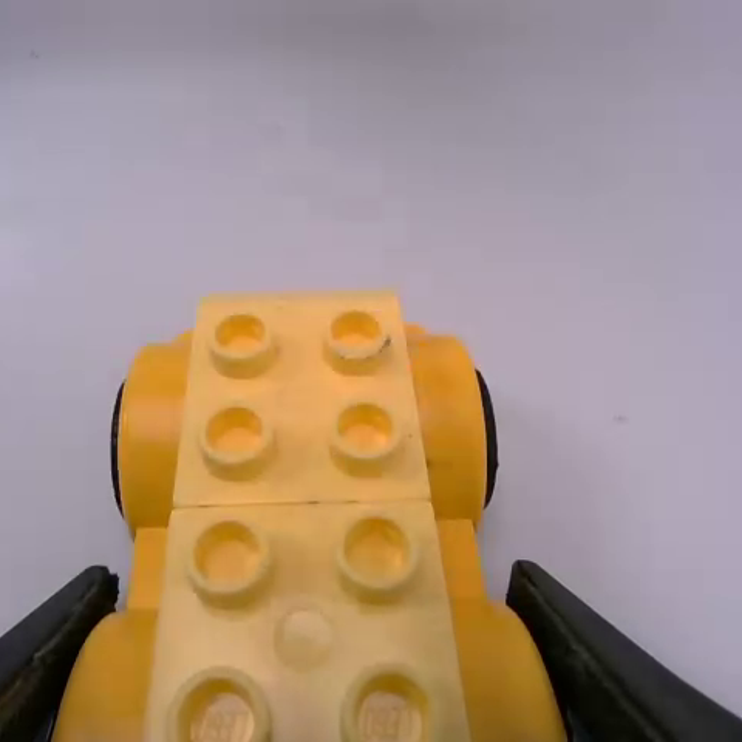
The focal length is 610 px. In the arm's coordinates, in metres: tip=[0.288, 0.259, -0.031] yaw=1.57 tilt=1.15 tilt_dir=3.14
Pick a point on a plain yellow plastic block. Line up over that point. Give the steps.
Plain yellow plastic block: at (305, 622)
Where the gripper would land: (313, 600)
Offset right in the image ≈ -0.001 m
Offset up in the image ≈ -0.012 m
Image right, in the arm's axes = (cos(yaw), sin(yaw)) = (cos(1.57), sin(1.57)) = (0.001, 1.000)
Image up, in the arm's axes = (-sin(yaw), cos(yaw)) = (-1.000, 0.001)
Move = offset right * image right + offset up * image up = -0.001 * (0.001, 1.000) + (-0.012) * (-1.000, 0.001) = (0.012, -0.001) m
New position = tip + move = (0.288, 0.259) + (0.012, -0.001) = (0.300, 0.258) m
Length of the move = sqrt(0.012^2 + (-0.001)^2) = 0.012 m
Lined up before the move (within 0.02 m)? 0.012 < 0.02, so yes
